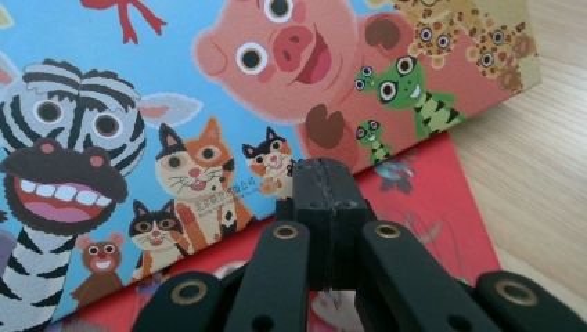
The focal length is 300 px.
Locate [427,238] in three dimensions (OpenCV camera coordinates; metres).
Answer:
(0.046, 0.025, 0.102)

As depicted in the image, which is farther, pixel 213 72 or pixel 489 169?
pixel 489 169

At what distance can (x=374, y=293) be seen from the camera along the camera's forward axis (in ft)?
0.221

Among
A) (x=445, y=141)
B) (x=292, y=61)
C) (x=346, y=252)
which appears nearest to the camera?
(x=346, y=252)

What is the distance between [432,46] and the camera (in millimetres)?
111

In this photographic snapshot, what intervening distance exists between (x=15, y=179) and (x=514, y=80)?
0.177m

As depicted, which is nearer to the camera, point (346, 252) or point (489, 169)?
point (346, 252)

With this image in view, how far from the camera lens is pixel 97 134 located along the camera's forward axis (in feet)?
0.288

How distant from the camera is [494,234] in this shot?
0.110m

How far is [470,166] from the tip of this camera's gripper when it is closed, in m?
0.067

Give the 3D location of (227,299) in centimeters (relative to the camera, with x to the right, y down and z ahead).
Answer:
(-1.3, 2.6, 5.9)

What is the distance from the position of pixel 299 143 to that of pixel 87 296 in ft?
0.278

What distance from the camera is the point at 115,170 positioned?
0.091m

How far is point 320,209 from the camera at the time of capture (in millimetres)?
71

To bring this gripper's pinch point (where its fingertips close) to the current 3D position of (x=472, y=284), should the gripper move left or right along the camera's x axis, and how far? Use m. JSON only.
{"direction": "right", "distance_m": 0.046}

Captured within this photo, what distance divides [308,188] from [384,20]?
68mm

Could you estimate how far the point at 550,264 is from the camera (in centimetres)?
10.2

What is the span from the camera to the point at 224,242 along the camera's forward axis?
11.0cm

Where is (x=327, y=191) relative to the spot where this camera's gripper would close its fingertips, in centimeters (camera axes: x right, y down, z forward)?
(0.0, 0.0, -3.4)

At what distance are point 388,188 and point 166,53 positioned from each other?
8.8 centimetres

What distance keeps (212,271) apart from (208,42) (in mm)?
76

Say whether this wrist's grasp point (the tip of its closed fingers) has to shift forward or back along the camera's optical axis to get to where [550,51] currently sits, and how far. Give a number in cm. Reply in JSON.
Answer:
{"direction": "forward", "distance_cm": 3.9}

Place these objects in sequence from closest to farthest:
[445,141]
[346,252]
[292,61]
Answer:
1. [346,252]
2. [292,61]
3. [445,141]

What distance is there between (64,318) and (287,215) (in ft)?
0.288

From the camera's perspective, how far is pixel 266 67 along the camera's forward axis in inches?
3.82

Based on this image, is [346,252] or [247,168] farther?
[247,168]

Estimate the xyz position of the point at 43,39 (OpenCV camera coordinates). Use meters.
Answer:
(-0.066, -0.034, 0.080)
